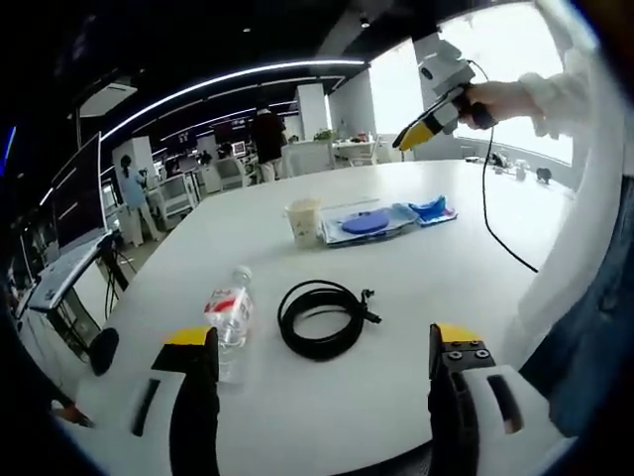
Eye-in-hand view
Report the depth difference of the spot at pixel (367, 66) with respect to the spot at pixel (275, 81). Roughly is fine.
Around -2 feet.
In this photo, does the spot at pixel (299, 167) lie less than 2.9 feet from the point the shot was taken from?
No.
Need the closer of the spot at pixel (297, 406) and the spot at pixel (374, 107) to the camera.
The spot at pixel (297, 406).
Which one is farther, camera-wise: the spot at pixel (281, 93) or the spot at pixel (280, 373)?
The spot at pixel (281, 93).
